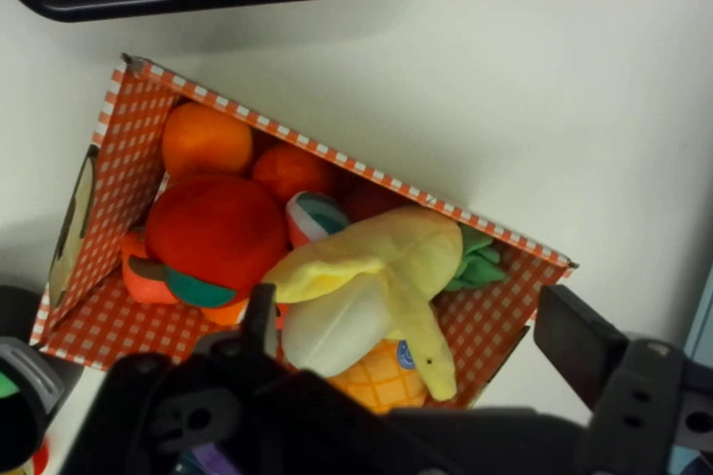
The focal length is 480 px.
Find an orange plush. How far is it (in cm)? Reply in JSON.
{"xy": [206, 139], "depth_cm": 28.3}
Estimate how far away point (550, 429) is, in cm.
9.1
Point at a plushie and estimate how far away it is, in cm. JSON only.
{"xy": [216, 236], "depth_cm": 25.5}
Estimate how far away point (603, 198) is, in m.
0.37
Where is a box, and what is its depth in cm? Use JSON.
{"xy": [95, 327], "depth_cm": 30.6}
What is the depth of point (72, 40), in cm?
30.5
